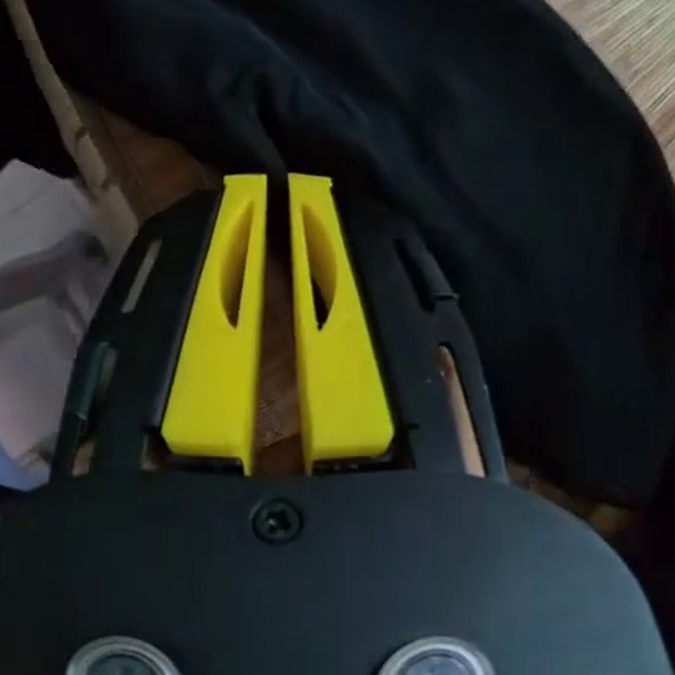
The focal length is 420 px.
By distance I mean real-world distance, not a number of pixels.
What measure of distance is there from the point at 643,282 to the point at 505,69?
0.159 metres

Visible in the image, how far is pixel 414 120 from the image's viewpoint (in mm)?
193

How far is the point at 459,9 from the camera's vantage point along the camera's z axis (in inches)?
7.20

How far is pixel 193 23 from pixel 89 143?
10.8 centimetres

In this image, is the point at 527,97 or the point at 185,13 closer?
the point at 185,13

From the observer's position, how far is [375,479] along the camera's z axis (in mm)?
59

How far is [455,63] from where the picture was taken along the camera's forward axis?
19.3cm

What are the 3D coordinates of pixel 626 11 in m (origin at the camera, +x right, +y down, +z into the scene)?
(0.252, -0.236, 0.233)

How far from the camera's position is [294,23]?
0.172 meters

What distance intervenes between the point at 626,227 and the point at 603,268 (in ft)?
0.105

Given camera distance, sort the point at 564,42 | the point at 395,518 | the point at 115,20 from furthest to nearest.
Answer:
the point at 564,42
the point at 115,20
the point at 395,518

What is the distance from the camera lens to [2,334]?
2.602 ft

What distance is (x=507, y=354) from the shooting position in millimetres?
226

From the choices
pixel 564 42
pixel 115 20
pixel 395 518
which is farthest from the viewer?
pixel 564 42

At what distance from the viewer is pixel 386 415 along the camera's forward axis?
0.073m

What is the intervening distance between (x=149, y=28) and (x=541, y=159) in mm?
222

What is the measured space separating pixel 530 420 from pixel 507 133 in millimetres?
160

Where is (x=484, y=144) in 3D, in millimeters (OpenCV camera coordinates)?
(81, -96, 202)

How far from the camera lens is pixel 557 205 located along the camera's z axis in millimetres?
217

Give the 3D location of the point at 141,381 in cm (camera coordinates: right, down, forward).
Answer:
(-3.3, 0.9, 7.0)

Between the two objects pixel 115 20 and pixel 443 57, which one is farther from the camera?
pixel 443 57

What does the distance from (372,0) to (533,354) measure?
8.38 inches

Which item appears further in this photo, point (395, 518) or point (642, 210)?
point (642, 210)
